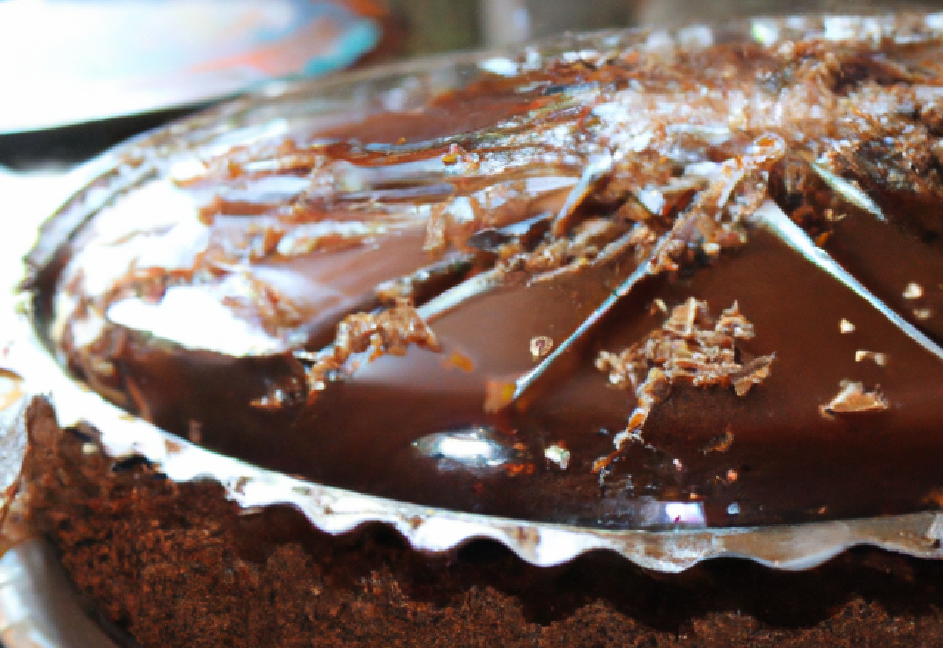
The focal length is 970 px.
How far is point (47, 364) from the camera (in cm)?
19.7
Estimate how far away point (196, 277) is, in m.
0.19
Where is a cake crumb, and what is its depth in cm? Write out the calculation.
Pixel: (855, 401)
Opposite edges: (819, 408), (883, 398)
Apparent size = sqrt((883 - 819)^2 + (408 - 398)^2) = 65 px
Physical size ≈ 1.1 cm
Distance from the camera = focal length * physical size / apparent size = 970 * 1.1 / 65 = 16.4 cm
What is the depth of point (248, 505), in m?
0.18
